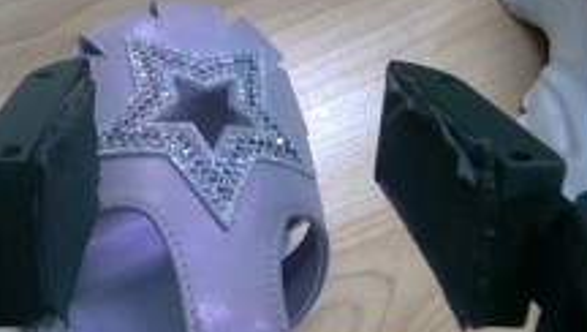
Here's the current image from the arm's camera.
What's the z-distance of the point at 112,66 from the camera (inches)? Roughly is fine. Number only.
5
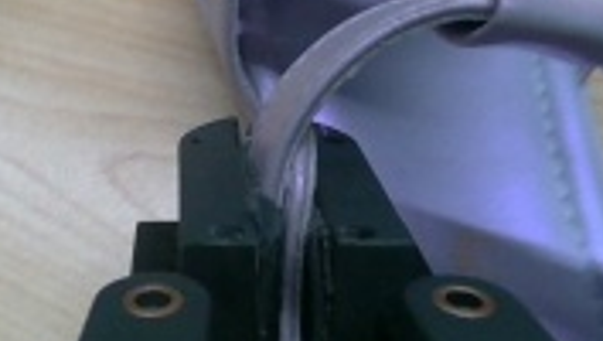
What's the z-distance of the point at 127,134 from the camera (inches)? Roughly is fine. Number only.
6
